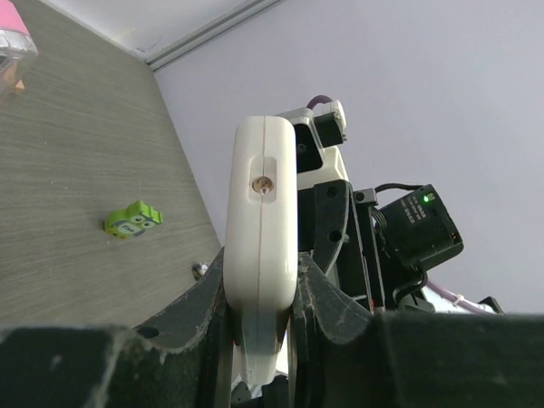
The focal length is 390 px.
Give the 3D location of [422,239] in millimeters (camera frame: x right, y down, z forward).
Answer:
(119, 29, 310)

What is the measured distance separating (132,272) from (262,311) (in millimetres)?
517

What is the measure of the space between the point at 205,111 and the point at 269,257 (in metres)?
0.90

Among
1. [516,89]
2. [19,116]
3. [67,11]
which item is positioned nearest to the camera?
[19,116]

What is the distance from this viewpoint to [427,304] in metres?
0.38

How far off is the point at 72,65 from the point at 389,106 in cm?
61.4

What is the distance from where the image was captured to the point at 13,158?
1.471ft

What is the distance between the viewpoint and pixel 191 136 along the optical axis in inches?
37.21

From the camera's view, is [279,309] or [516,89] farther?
[516,89]

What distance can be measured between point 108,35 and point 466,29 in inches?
29.32

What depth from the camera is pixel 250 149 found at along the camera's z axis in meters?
0.10

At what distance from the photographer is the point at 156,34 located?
879 mm

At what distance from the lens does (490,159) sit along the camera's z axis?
0.80 meters

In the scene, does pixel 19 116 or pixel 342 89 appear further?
pixel 342 89

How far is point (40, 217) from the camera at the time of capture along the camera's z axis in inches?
17.72

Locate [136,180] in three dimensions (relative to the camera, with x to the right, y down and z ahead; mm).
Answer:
(-233, -40, 675)

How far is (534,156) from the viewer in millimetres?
777

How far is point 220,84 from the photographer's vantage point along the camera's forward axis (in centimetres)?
93.2

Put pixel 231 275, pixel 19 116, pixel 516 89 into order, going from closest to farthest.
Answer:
pixel 231 275 < pixel 19 116 < pixel 516 89

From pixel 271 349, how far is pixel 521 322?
0.293ft

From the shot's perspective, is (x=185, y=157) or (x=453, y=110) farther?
(x=185, y=157)

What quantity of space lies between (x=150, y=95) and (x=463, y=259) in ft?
2.48

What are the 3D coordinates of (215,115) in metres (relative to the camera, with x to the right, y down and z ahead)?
(-0.135, -0.210, 0.934)
